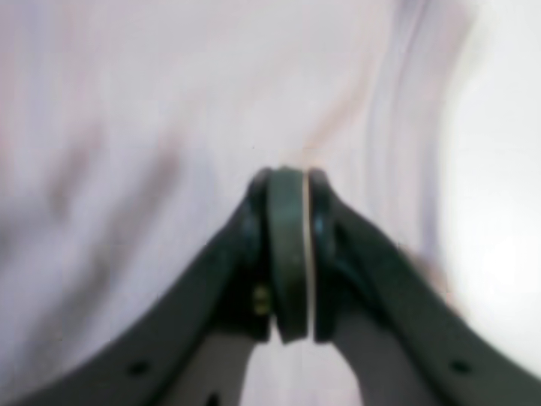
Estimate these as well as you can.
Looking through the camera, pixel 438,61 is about 16.3cm away.
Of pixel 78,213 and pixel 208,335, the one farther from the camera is pixel 78,213.
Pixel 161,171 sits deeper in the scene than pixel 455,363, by 10.3cm.
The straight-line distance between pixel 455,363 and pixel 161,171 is 12.8cm.
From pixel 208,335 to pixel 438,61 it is 14.6cm.
